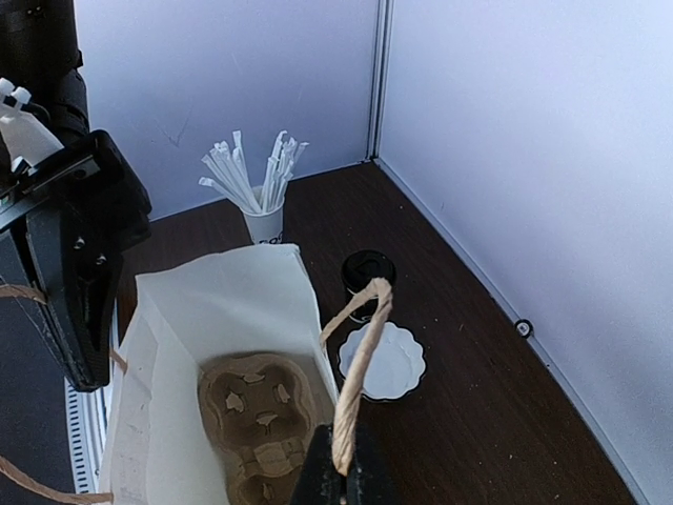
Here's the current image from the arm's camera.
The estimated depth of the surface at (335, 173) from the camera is 36.4 inches.
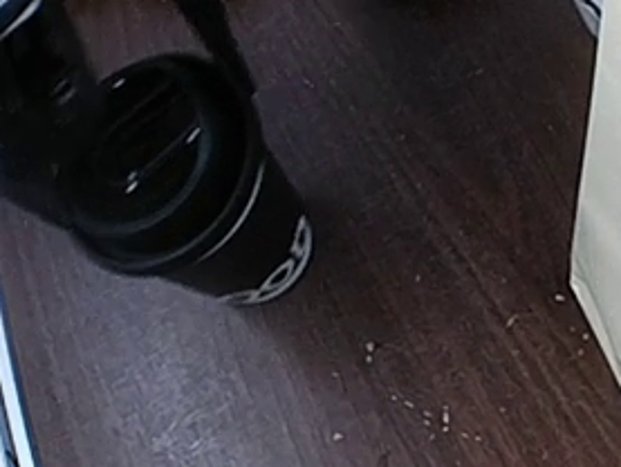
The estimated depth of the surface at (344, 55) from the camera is 16.6 inches.
